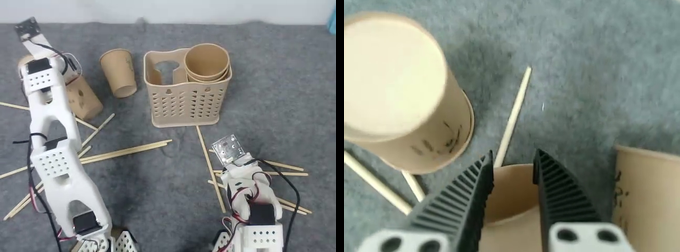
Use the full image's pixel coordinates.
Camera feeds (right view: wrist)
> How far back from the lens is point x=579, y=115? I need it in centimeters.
About 18.1 cm.
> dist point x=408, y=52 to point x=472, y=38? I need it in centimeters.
It comes to 9.9 cm.
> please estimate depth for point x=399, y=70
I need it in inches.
3.2 in from the camera.
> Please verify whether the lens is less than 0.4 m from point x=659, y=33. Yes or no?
yes
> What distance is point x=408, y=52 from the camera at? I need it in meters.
Around 0.083 m.
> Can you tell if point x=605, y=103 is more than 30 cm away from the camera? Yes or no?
no
